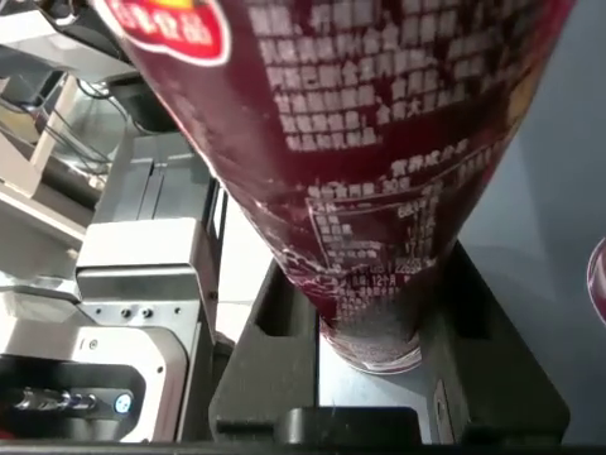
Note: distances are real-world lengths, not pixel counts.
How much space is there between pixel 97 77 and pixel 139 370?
29.4cm

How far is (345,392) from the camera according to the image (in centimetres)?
20.3

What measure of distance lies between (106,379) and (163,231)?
0.152 meters

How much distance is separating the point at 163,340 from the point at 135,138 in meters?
0.250

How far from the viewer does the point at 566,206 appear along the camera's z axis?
0.631 feet

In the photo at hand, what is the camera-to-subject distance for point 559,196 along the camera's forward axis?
196 mm

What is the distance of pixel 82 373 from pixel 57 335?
0.150 feet

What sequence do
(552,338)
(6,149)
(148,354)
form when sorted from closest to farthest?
1. (552,338)
2. (148,354)
3. (6,149)

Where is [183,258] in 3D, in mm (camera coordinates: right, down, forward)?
(-119, 31, 422)

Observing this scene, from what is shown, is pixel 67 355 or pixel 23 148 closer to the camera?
pixel 67 355

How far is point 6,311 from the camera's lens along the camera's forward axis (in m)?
0.415

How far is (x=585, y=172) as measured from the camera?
196mm

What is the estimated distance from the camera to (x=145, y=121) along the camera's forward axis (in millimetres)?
490

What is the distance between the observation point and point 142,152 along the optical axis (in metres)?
0.503

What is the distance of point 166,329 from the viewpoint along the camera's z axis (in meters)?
0.418

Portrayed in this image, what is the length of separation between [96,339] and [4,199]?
760 millimetres

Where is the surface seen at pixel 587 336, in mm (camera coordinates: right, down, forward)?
(123, 47, 169)

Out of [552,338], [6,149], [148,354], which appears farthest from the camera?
[6,149]

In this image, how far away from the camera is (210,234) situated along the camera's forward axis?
0.448 metres

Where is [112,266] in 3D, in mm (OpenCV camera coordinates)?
(-197, 40, 441)

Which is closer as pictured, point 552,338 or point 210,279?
point 552,338

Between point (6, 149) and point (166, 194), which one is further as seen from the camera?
point (6, 149)

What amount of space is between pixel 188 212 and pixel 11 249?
1048 mm
